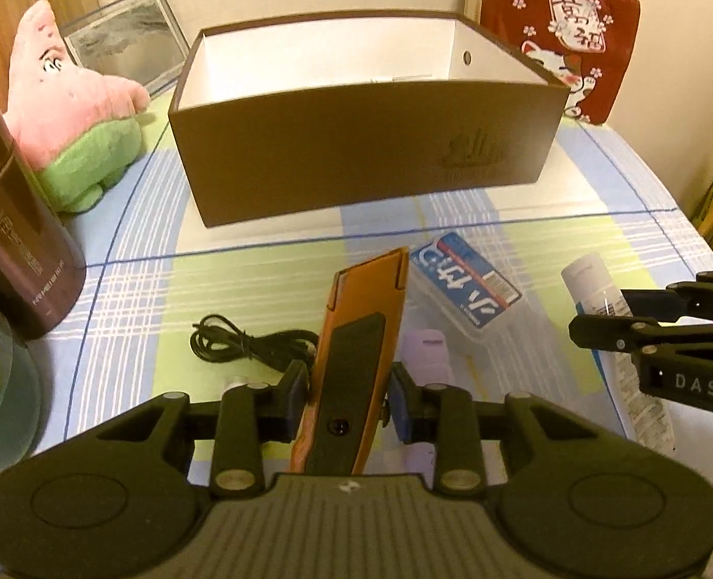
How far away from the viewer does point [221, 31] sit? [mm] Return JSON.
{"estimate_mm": 366}
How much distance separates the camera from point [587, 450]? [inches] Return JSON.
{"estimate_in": 2.4}
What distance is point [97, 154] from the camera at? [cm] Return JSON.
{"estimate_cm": 29.5}
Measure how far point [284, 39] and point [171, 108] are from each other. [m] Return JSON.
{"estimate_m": 0.252}
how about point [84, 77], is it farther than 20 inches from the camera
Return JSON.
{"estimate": false}
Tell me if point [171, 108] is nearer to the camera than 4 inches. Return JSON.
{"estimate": false}
